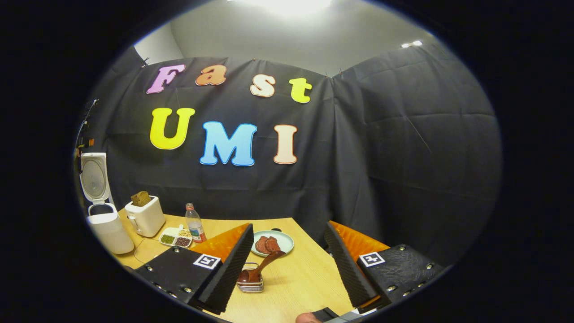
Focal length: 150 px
> Given the spot at pixel (258, 250) and the spot at pixel (180, 92), return the one closer to the camera.
The spot at pixel (258, 250) is in front.
> what depth is the spot at pixel (238, 125) at
Approximately 92.3 centimetres.
> Depth reading at the spot at pixel (287, 134)?
Depth: 104.1 centimetres.
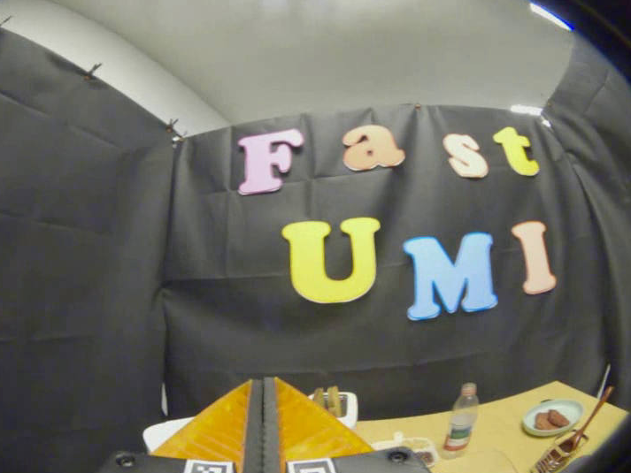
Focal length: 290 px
> Given the spot at pixel (344, 413) and the spot at pixel (438, 203), return the one closer to the camera.
The spot at pixel (344, 413) is in front.
> what depth is the spot at pixel (331, 177) at
Approximately 112.7 centimetres.
> Depth reading at the spot at pixel (481, 246)?
Depth: 95.9 centimetres.
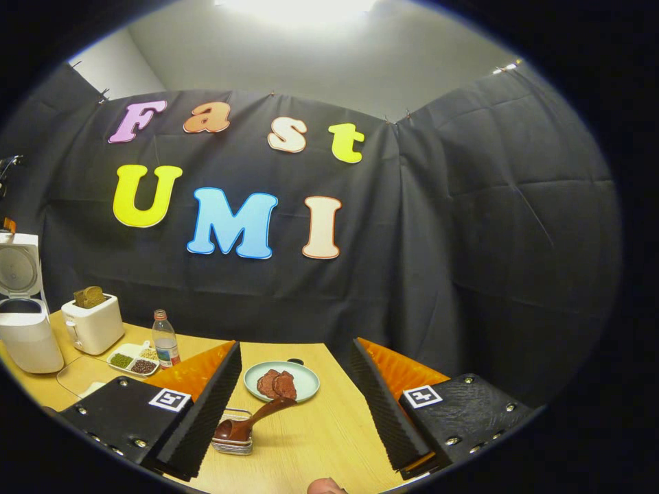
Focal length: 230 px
> Given the spot at pixel (219, 260) and the spot at pixel (309, 240), return the one closer to the camera.
The spot at pixel (219, 260) is in front.
> what depth is the spot at pixel (422, 338) at
Approximately 73.2 centimetres.
> Depth reading at the spot at pixel (276, 254)?
Depth: 94.0 centimetres.
